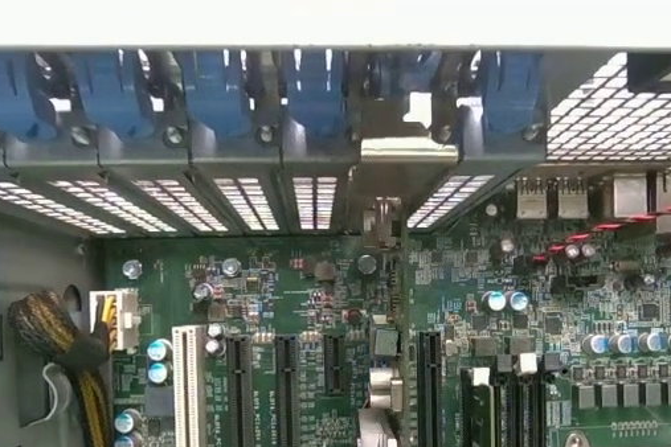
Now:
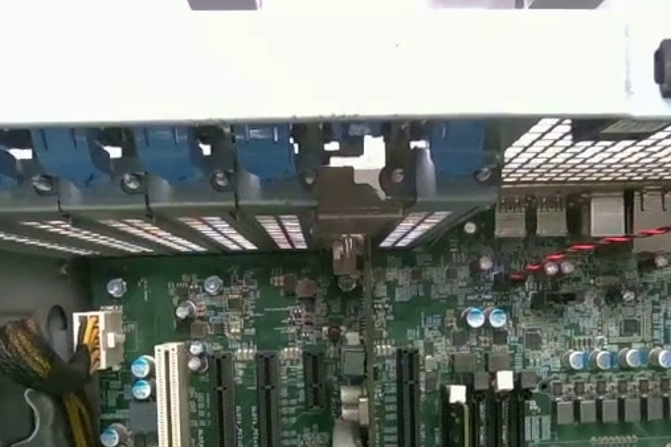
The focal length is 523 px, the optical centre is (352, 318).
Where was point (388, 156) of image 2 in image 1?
[434, 114]
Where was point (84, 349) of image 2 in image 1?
[102, 327]
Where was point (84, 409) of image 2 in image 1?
[99, 391]
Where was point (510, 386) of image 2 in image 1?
[533, 369]
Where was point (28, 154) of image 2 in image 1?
[67, 105]
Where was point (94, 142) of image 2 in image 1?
[140, 89]
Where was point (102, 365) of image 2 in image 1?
[119, 346]
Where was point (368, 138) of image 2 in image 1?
[415, 95]
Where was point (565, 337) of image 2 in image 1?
[585, 322]
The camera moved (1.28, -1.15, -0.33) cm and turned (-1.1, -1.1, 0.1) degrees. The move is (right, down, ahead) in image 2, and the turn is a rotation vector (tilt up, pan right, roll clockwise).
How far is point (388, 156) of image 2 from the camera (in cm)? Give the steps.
Same point in image 1: (434, 114)
Lens distortion: small
Without the rotation = (434, 114) rotated by (1.1, 1.1, -0.1) degrees = (445, 102)
Disparity in x = 445 - 388 = 57 px
Pixels from centre = 445 - 352 = 93 px
Depth = (focal length * move right - pixels from centre * move ahead) / disparity = (523 * 1.28 - 93 * (-0.33)) / 57 = (669.44 - (-30.69)) / 57 = 700.13 / 57 = 12.3 cm
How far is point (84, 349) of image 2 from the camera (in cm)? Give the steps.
Same point in image 1: (102, 327)
Lens distortion: small
Without the rotation = (102, 327) rotated by (1.1, 1.1, -0.1) degrees = (114, 317)
Disparity in y = 317 - 349 = -32 px
Pixels from centre = 317 - 318 = -1 px
Depth = (focal length * move down - pixels from centre * move ahead) / disparity = (523 * (-1.15) - (-1) * (-0.33)) / (-32) = (-601.45 - 0.33) / (-32) = -601.78 / (-32) = 18.8 cm
